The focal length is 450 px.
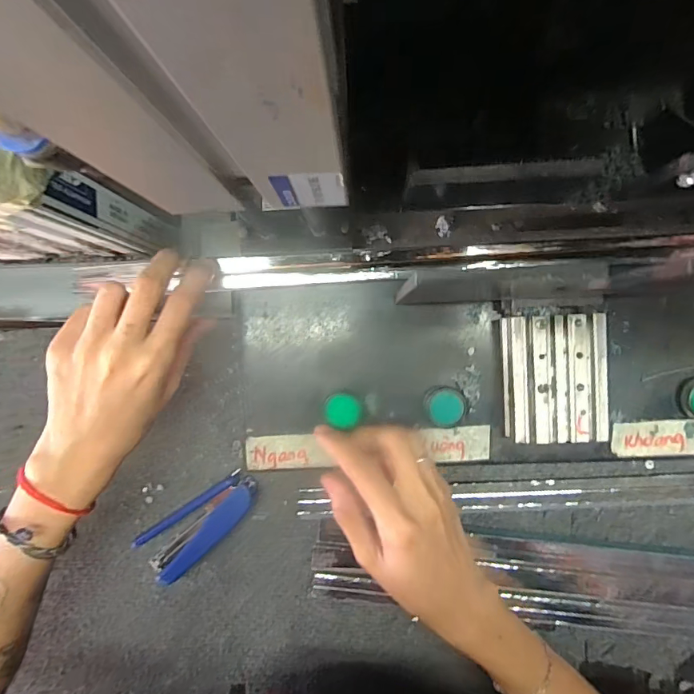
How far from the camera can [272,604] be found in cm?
39.6

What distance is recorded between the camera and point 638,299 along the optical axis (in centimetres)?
29.8

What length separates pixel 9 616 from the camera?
0.888 ft

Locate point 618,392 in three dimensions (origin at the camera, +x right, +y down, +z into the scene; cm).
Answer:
(18.4, 3.1, 30.3)

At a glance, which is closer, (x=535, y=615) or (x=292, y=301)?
(x=292, y=301)

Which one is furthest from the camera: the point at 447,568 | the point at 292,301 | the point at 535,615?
the point at 535,615

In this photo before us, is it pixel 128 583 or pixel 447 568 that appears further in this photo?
pixel 128 583

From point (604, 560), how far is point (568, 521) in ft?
0.143

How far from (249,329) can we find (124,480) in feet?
0.645

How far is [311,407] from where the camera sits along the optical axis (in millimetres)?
314

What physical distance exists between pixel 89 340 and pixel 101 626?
29.8 centimetres

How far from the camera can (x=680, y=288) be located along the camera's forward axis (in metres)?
0.293

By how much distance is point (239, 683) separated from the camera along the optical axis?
0.393m

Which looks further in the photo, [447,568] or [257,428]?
[257,428]

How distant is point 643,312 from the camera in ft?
0.981

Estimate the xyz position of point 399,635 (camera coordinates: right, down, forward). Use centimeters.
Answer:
(4.6, 25.2, 39.1)

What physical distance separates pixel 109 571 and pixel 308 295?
309 mm

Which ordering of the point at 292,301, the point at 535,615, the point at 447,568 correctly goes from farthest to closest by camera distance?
the point at 535,615, the point at 292,301, the point at 447,568

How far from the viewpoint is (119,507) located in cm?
39.0

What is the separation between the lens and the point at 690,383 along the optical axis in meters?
0.297

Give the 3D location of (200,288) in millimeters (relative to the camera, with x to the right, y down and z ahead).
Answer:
(-88, -35, 270)

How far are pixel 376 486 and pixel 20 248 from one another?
0.874ft

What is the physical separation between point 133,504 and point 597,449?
0.374m
